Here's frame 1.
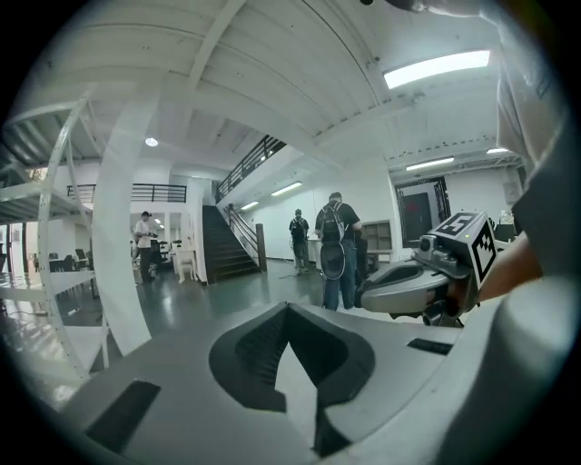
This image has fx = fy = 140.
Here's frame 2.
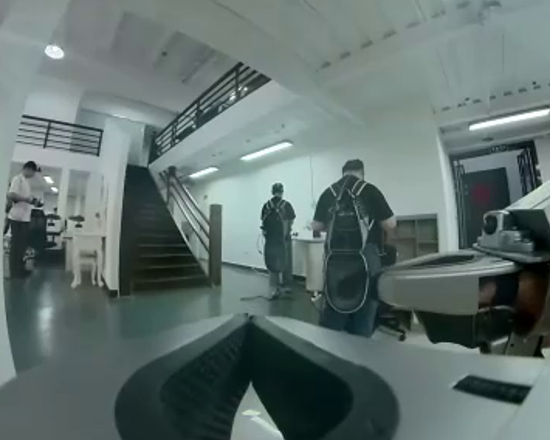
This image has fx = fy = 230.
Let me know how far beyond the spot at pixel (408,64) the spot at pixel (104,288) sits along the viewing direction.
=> 71 centimetres.
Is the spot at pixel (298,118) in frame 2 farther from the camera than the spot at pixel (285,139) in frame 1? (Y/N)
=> Y.
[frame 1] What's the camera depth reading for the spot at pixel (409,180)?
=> 398 centimetres.
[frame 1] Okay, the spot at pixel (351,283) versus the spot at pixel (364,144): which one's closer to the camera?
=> The spot at pixel (351,283).
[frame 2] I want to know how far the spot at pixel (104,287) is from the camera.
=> 280 centimetres.
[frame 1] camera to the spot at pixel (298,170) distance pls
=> 355 centimetres.
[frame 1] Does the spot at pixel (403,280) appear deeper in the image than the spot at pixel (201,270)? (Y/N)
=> N.
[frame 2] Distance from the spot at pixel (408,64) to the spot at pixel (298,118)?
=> 180 centimetres.
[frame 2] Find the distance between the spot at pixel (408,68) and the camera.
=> 210 centimetres.
